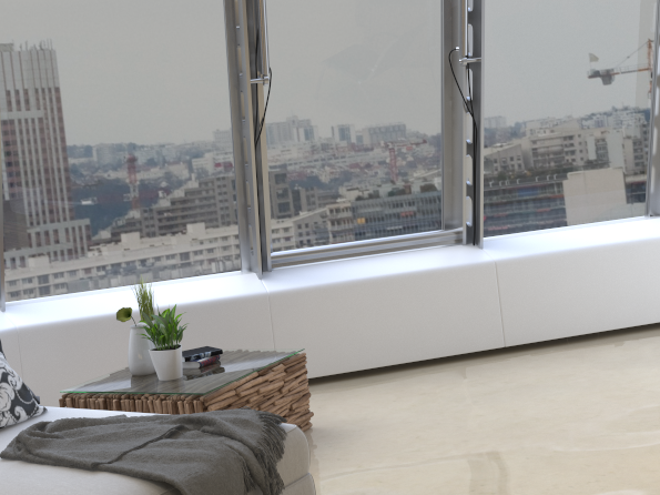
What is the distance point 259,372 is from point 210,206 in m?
1.89

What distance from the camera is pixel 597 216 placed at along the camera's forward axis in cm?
734

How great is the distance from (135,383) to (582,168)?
3.83 meters

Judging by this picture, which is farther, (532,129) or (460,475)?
(532,129)

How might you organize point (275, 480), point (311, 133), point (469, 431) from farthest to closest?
point (311, 133) → point (469, 431) → point (275, 480)

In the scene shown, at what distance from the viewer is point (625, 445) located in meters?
4.49

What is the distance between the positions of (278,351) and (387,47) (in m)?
2.30

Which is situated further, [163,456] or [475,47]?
[475,47]

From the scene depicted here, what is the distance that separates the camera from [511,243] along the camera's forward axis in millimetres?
6853

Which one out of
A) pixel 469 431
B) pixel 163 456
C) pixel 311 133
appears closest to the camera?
pixel 163 456

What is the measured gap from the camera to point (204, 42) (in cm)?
610

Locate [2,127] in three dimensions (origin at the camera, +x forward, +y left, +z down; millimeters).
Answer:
(5924, 2016, -739)

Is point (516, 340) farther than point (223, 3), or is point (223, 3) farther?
point (516, 340)

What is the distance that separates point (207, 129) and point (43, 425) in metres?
2.96

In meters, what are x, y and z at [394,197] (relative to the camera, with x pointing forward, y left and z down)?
(6.83, -0.44, -0.35)

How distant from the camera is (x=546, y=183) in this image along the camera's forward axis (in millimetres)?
7129

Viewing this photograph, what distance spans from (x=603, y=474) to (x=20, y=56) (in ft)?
13.1

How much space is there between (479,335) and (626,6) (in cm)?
250

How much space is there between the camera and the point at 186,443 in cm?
340

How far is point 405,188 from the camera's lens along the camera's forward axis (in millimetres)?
6827

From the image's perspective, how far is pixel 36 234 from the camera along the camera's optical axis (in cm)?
620

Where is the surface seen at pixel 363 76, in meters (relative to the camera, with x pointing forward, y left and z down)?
(6.48, -0.22, -1.14)

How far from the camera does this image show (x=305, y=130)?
649 centimetres
